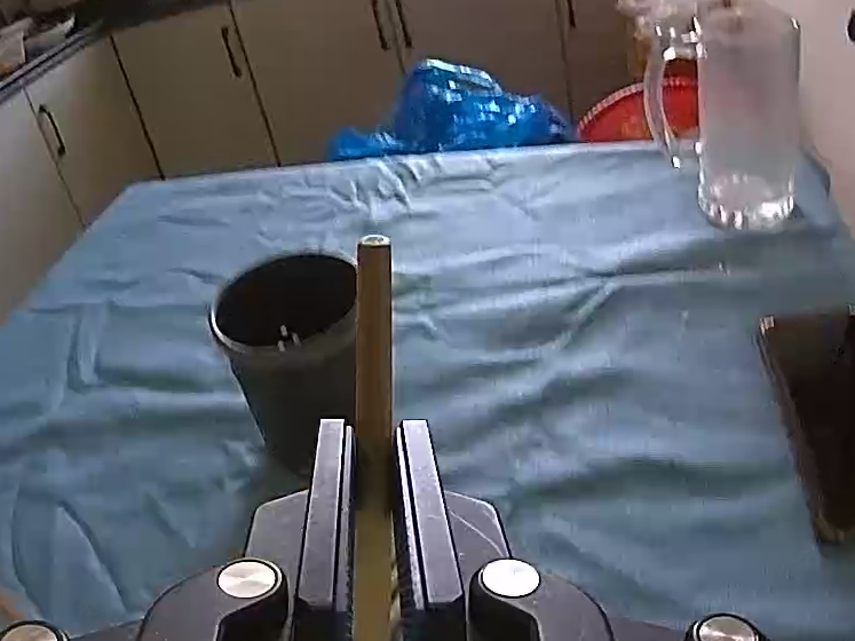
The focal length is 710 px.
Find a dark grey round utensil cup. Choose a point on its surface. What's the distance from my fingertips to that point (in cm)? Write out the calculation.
Where the fingertips would meet: at (366, 451), depth ≈ 12.9 cm
Dark grey round utensil cup: at (280, 322), depth ≈ 38.1 cm
Ahead = object depth − fingertip depth = 38.1 − 12.9 = 25.2 cm
Right of the fingertips ≈ -4.4 cm
Down from the fingertips ≈ -0.1 cm
Total distance = √(ahead² + right² + down²) = √(25.2² + (-4.4)² + (-0.1)²) = 25.6 cm
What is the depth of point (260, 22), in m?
1.561
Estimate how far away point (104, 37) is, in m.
1.639
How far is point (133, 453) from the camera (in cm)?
41.9
